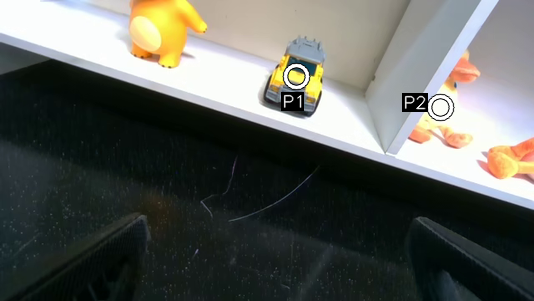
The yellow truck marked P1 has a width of 5.3cm.
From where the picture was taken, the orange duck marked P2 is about 33.6cm away.
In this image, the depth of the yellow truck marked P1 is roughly 29.3cm.
